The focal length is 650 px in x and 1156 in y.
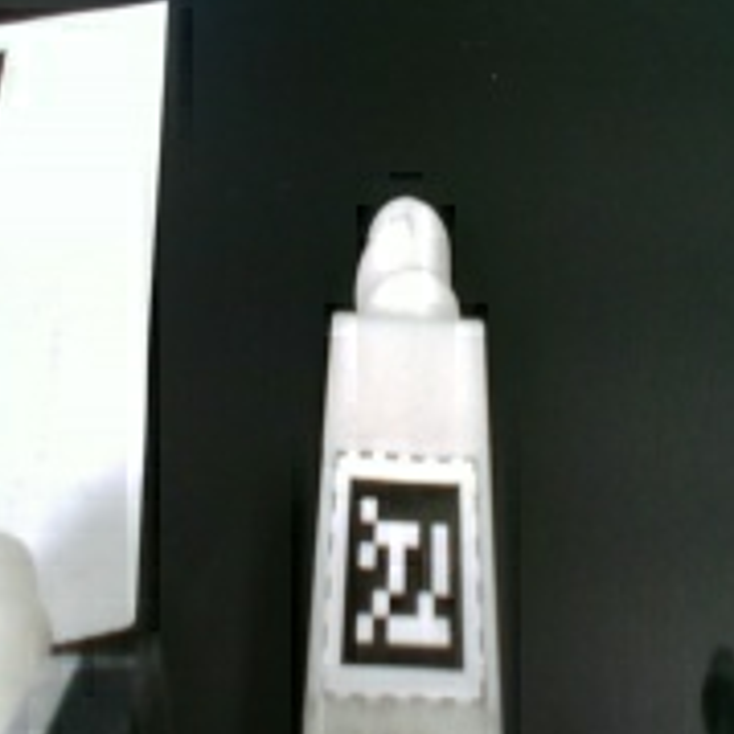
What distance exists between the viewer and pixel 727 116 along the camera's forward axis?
19.5 cm

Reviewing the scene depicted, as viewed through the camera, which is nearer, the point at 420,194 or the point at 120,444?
the point at 120,444

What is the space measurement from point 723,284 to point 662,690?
0.240 feet

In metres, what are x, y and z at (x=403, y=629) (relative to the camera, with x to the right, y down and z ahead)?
(0.006, 0.023, 0.102)

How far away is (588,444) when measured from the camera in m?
0.152

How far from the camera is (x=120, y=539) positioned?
14.5cm

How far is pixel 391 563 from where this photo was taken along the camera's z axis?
10.6 cm

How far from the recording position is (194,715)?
0.429 feet

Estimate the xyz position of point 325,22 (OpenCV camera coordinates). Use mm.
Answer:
(-14, -64, 215)

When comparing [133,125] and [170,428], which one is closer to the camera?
[170,428]

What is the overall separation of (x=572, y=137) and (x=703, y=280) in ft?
0.146

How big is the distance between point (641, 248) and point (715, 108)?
0.153 feet

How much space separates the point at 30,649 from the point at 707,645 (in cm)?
13.0

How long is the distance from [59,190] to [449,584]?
0.451ft

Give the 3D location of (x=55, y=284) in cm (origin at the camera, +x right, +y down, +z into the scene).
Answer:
(-8.1, -1.2, 17.4)

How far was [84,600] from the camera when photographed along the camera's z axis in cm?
14.0

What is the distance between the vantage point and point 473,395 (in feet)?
0.389

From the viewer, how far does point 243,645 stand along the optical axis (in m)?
0.136

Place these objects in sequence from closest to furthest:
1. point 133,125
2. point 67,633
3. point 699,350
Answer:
1. point 67,633
2. point 699,350
3. point 133,125

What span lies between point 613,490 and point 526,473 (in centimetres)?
2.0

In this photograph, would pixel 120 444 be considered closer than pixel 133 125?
Yes

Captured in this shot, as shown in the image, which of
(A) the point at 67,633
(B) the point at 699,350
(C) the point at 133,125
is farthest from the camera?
(C) the point at 133,125

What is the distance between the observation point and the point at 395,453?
0.375ft
